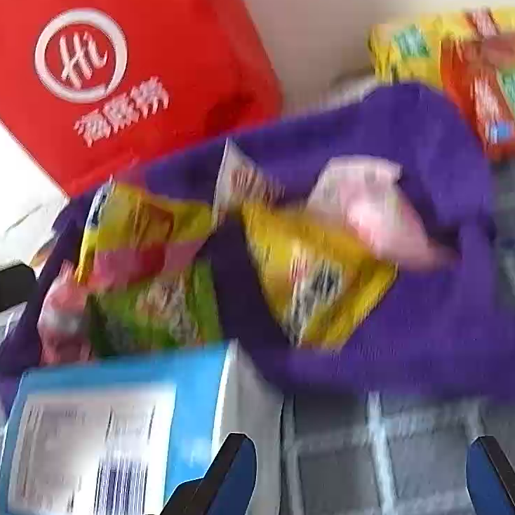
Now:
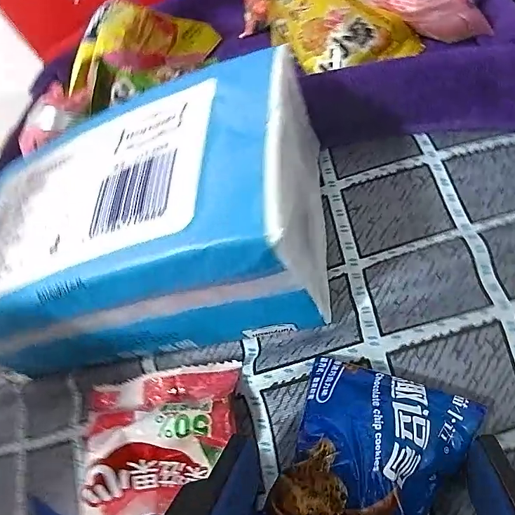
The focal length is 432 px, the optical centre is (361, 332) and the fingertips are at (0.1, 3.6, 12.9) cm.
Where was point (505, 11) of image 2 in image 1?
[470, 256]
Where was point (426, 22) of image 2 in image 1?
[394, 258]
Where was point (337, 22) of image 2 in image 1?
[301, 272]
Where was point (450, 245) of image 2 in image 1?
out of view
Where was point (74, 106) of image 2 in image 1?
[79, 312]
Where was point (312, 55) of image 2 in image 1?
[280, 303]
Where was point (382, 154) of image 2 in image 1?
[336, 412]
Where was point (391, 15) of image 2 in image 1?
[358, 252]
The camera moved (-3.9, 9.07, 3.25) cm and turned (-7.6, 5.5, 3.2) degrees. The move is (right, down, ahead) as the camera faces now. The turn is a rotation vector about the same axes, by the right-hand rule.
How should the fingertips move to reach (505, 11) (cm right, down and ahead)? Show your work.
In image 1: (470, 256)
Lens distortion: too large to triangulate
Estimated depth ≈ 15.2 cm
Right of the camera ≈ 6.7 cm
Down from the camera ≈ -15.0 cm
From the fingertips = (right, down, depth) − fingertips = (6.7, -15.0, 15.2) − (0.1, 3.6, 12.9) = (6.6, -18.6, 2.3) cm
Would the fingertips close on that exact spot? no
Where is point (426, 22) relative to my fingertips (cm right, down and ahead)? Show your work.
In image 1: (394, 258)
Lens distortion: too large to triangulate
Estimated depth ≈ 17.4 cm
Right of the camera ≈ 3.2 cm
Down from the camera ≈ -15.5 cm
From the fingertips = (right, down, depth) − fingertips = (3.2, -15.5, 17.4) − (0.1, 3.6, 12.9) = (3.1, -19.1, 4.5) cm
Would the fingertips close on that exact spot? no
